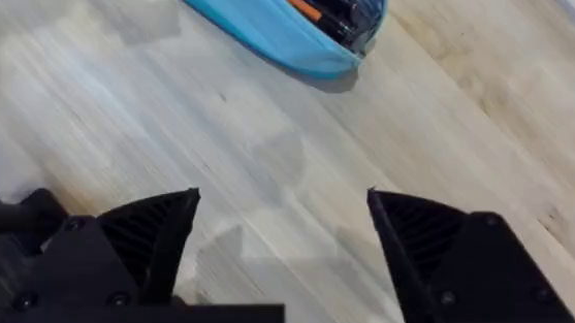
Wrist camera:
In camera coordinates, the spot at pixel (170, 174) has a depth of 39.4 centimeters.
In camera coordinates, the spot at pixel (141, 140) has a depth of 39.7 centimeters.
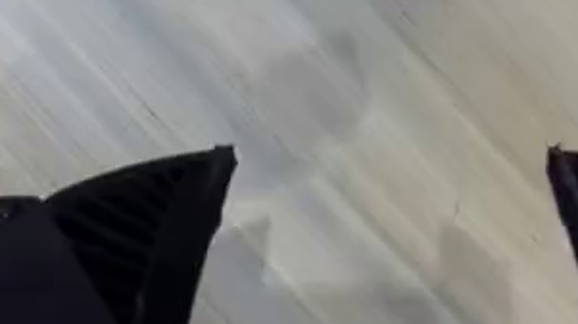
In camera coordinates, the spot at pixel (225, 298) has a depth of 40.0 centimeters.
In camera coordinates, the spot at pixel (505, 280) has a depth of 41.1 centimeters.
